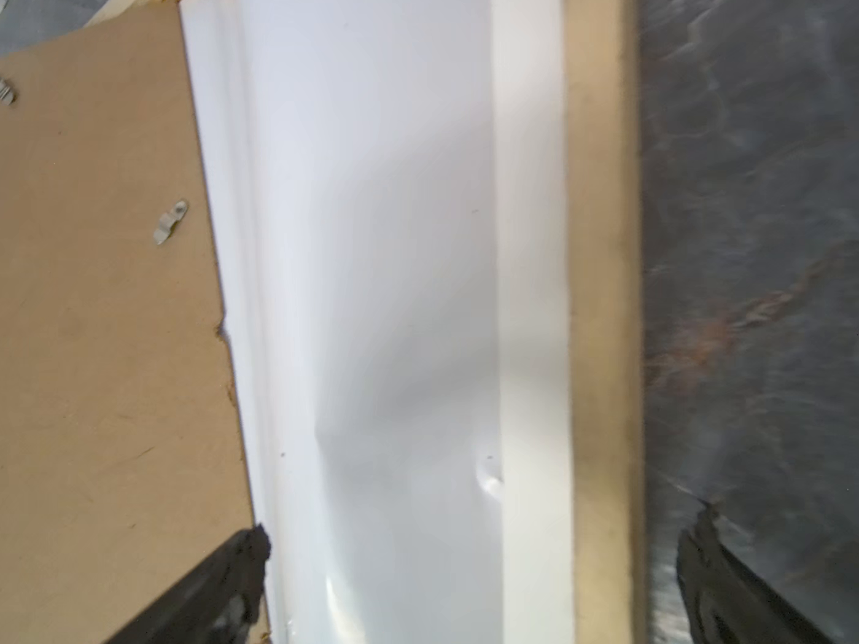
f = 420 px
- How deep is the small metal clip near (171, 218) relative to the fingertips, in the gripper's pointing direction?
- 140 mm.
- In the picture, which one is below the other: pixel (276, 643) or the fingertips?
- Pixel (276, 643).
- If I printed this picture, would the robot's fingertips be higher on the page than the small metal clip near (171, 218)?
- No.
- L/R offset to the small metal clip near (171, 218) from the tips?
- Left: 141 mm.
